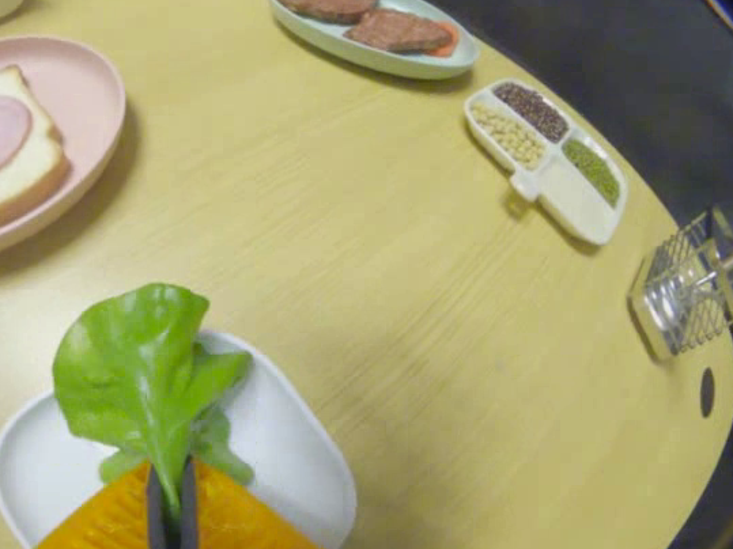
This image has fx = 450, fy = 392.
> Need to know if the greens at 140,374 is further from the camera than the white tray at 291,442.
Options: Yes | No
No
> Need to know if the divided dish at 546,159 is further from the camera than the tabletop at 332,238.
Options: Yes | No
Yes
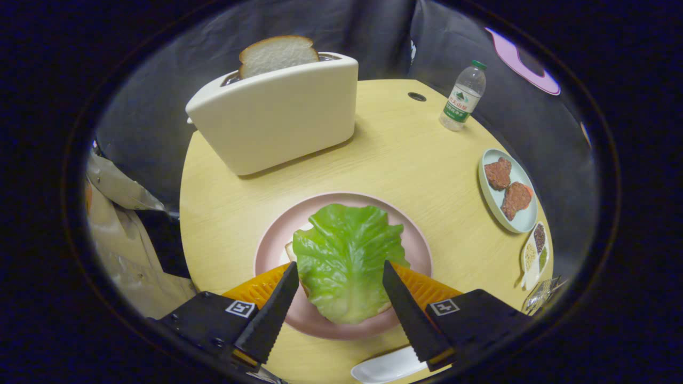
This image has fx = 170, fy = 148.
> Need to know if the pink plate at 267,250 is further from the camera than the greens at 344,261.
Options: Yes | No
Yes
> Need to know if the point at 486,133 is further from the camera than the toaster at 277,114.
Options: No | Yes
Yes
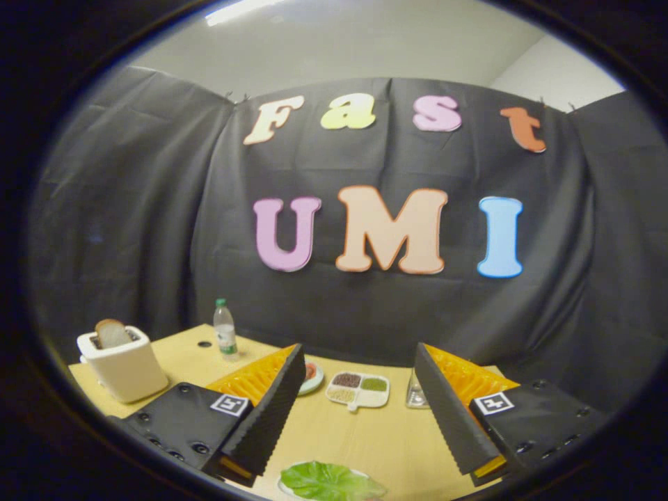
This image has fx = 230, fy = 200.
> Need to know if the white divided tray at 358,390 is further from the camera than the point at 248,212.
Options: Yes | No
No
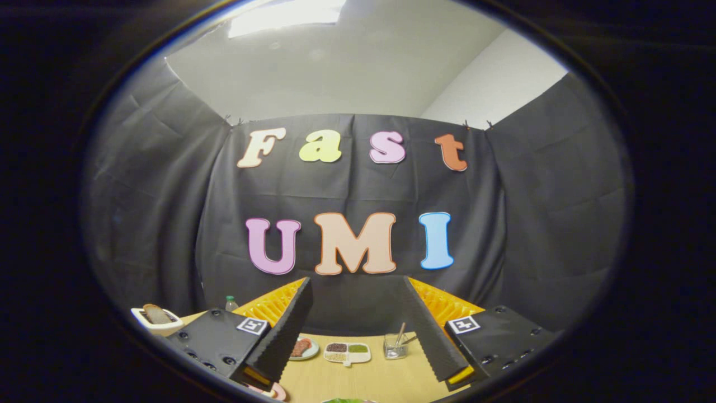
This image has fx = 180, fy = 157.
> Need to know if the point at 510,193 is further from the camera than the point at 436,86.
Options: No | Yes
No
